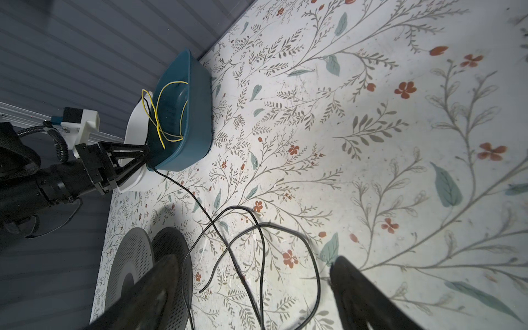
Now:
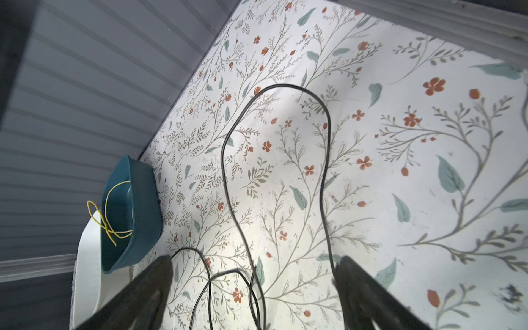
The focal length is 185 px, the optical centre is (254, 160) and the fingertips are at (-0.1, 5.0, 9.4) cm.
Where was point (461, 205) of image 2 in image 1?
out of view
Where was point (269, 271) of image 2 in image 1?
[348, 257]
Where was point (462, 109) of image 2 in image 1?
out of view
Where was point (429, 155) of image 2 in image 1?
out of view
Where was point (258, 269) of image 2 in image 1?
[330, 246]
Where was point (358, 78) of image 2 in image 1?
out of view
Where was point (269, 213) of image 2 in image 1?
[375, 187]
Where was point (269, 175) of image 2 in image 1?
[395, 134]
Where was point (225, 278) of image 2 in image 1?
[277, 233]
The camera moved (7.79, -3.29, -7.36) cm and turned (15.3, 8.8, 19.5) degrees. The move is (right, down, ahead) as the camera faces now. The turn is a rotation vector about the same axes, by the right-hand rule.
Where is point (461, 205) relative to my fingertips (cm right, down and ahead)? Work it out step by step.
Same point in image 1: out of view, so can't triangulate
Depth by eye: about 15.5 cm
Right of the camera: about 17.4 cm
Down from the camera: about 3.5 cm
Offset = (right, down, depth) - fingertips = (17.4, 3.5, 15.5) - (-0.1, 5.0, 9.4) = (17.5, -1.5, 6.1) cm
Would closing now pinch that exact spot? no
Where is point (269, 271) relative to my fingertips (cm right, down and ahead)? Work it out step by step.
Same point in image 1: (348, 257)
Lens distortion: small
Without the rotation = (348, 257) rotated by (-15.3, -8.8, -19.5) degrees = (364, 280)
Shift in x = 364 - 269 = 95 px
Pixels from centre = 364 - 254 = 110 px
Depth = (focal length * move right - pixels from centre * move ahead) / shift = (185 * 7.79 - 110 * (-7.36)) / 95 = (1441.15 - (-809.6)) / 95 = 2250.75 / 95 = 23.7 cm
Right of the camera: about 2.0 cm
Down from the camera: about 13.3 cm
Offset = (right, down, depth) - fingertips = (2.0, 13.3, 23.7) - (-0.1, 5.0, 9.4) = (2.1, 8.3, 14.3) cm
Would closing now pinch that exact spot? no
